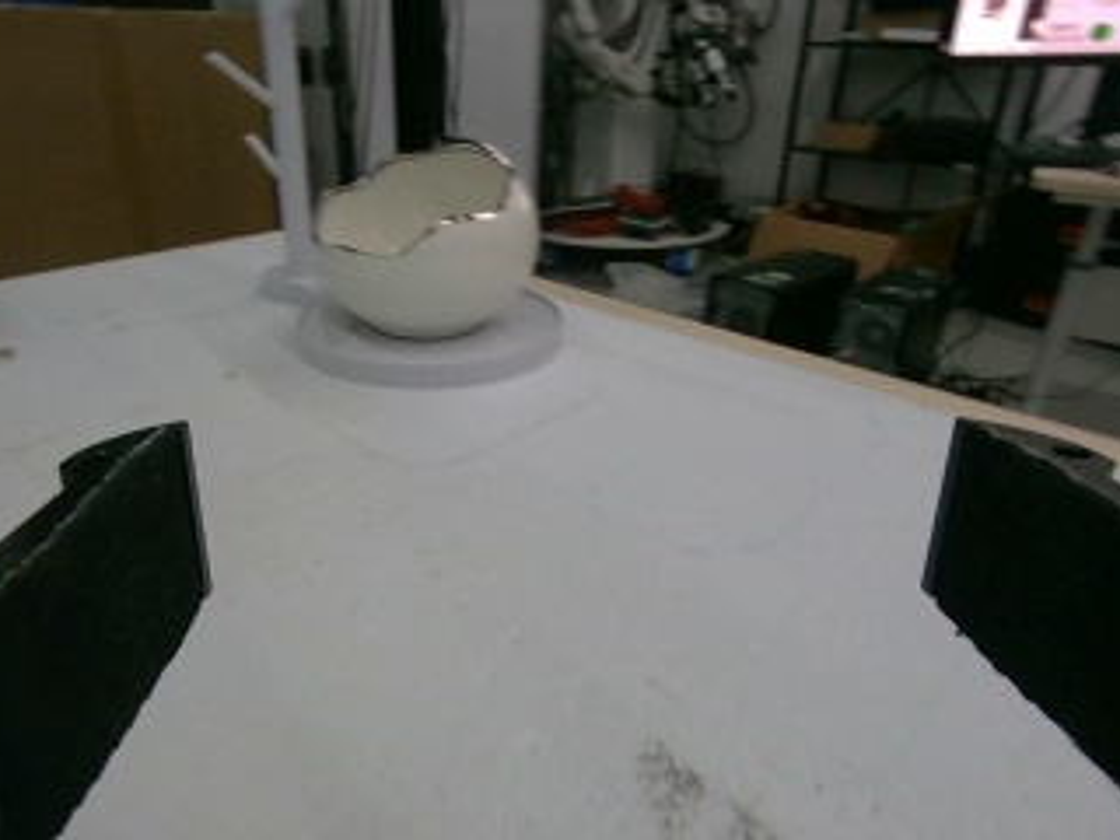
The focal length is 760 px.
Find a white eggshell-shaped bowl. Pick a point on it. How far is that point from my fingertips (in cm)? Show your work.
Where the fingertips would meet: at (542, 477), depth ≈ 11.2 cm
White eggshell-shaped bowl: at (414, 281), depth ≈ 40.8 cm
Forward = object depth - fingertip depth = 40.8 - 11.2 = 29.6 cm
Right of the fingertips ≈ -4.4 cm
Down from the fingertips ≈ -8.3 cm
Distance = √(forward² + right² + down²) = √(29.6² + (-4.4)² + (-8.3)²) = 31.1 cm
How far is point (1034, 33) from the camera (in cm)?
133.4
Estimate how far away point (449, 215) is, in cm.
48.2
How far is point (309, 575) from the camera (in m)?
0.277
